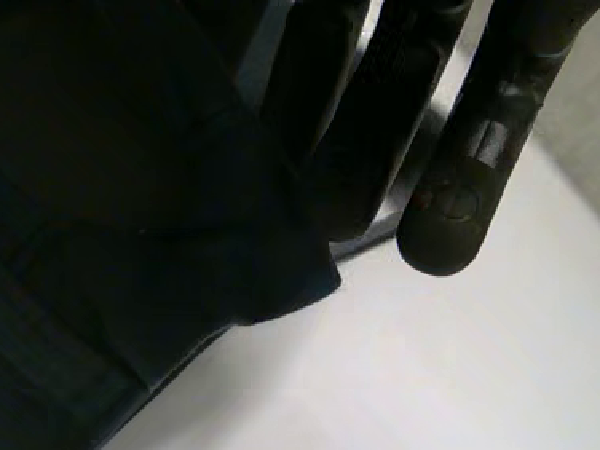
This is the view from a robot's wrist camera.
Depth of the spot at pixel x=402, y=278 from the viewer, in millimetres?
328

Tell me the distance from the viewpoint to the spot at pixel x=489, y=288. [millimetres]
392

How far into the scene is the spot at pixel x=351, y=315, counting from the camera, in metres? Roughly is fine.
0.28

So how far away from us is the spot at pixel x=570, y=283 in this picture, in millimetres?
500

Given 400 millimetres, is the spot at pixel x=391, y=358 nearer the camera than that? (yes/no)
yes

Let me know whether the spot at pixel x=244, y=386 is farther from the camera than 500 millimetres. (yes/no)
no

